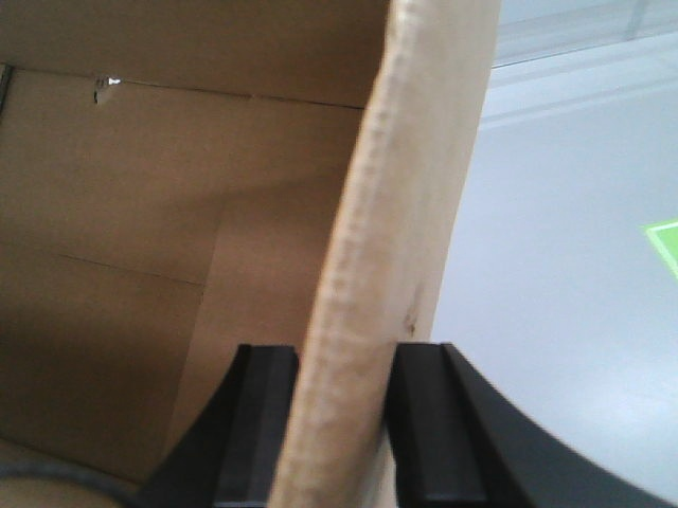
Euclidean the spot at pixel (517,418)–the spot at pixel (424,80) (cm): 5.6
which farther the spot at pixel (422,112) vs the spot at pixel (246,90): spot at pixel (246,90)
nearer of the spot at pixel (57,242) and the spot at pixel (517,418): spot at pixel (517,418)
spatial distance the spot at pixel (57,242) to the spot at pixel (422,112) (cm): 35.7
